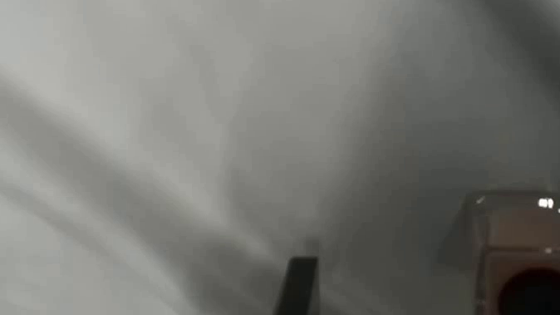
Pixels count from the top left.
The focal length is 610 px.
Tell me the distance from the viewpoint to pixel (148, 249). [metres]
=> Around 0.188 m.
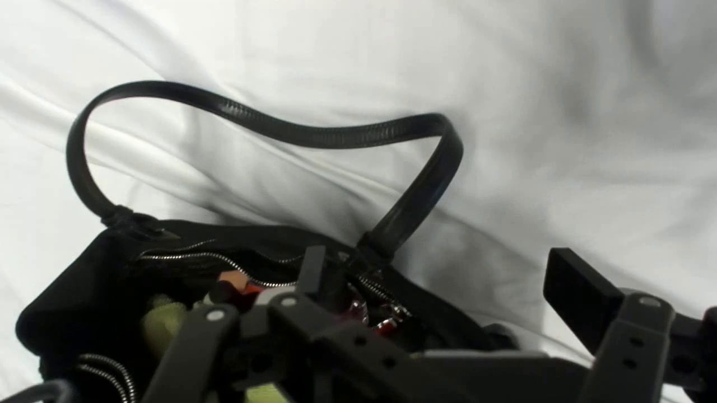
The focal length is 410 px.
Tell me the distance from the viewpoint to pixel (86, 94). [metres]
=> Around 0.341 m.
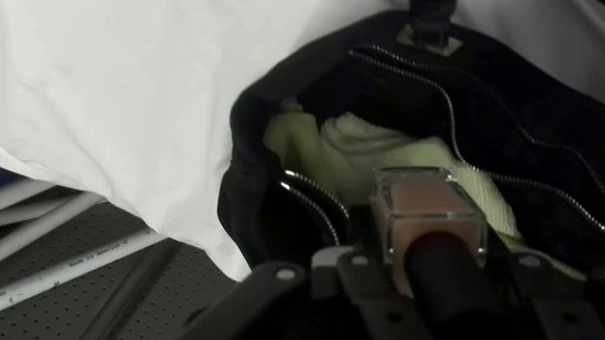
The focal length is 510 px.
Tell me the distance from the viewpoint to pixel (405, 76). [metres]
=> Around 0.262 m.
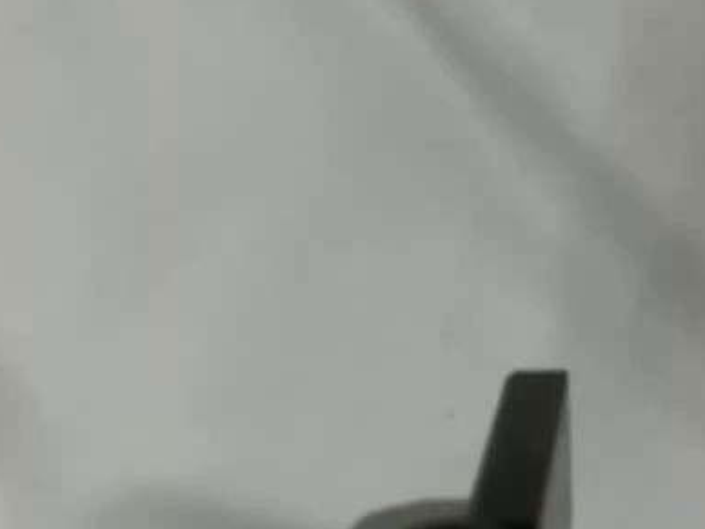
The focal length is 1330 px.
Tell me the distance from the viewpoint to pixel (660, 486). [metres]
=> Around 0.233 m.
